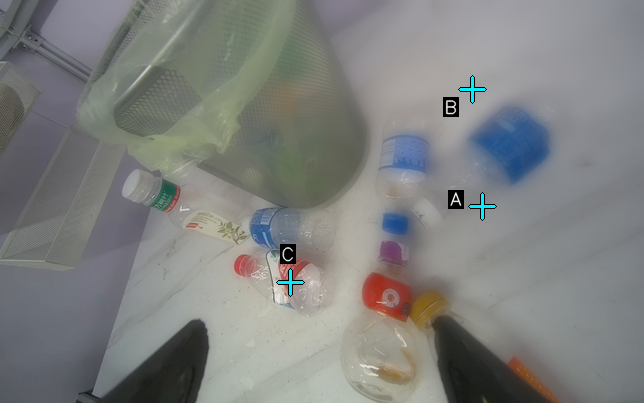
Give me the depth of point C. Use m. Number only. 0.304
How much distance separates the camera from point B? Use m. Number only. 0.332
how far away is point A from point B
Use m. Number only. 0.161
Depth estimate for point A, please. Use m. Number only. 0.279
